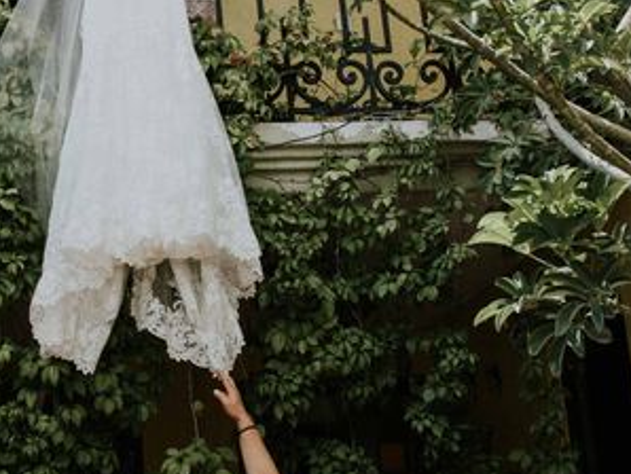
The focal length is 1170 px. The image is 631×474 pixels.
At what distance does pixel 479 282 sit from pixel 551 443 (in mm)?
1391

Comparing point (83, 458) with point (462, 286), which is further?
point (462, 286)

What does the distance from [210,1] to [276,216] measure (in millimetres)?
1172

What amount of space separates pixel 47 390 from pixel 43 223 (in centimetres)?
64

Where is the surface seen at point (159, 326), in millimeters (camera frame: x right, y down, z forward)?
(-532, 308, 3978)

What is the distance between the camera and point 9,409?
4.28 metres

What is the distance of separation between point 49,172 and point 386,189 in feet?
4.55

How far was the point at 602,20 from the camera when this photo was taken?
10.2ft

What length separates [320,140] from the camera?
4.88 m

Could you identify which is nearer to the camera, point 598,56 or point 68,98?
point 598,56

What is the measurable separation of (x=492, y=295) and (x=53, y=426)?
113 inches

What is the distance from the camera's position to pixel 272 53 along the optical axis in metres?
4.98

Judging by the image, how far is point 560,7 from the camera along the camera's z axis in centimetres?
298

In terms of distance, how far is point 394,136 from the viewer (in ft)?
15.8

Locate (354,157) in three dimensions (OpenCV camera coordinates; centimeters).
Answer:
(16, -33, 490)

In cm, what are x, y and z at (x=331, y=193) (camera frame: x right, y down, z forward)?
(6, -18, 479)

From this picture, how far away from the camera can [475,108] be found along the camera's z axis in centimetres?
427

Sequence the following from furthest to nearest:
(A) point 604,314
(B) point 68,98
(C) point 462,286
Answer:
(C) point 462,286 > (B) point 68,98 > (A) point 604,314

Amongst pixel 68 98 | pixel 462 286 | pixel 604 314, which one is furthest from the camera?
pixel 462 286

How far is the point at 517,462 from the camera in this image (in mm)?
4795

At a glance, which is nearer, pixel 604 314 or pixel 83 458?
pixel 604 314

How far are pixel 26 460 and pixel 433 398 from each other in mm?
1624

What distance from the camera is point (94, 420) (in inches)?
179
